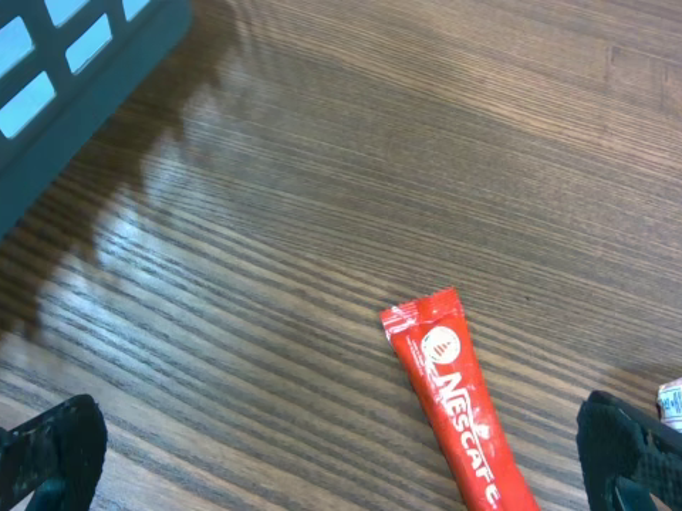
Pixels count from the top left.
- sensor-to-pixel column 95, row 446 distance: 9.0 cm.
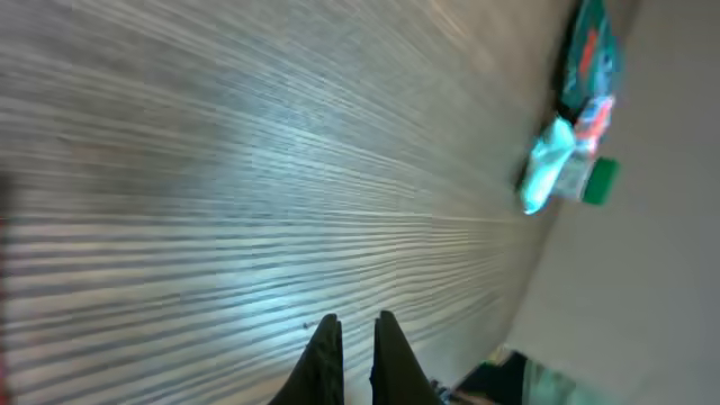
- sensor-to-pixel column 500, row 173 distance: 38.1 cm.
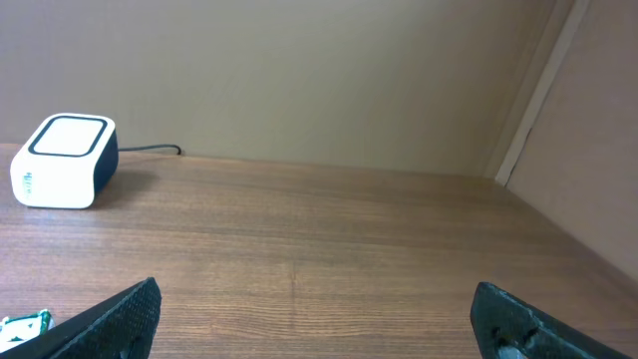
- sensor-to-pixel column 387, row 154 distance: 68.1 cm.
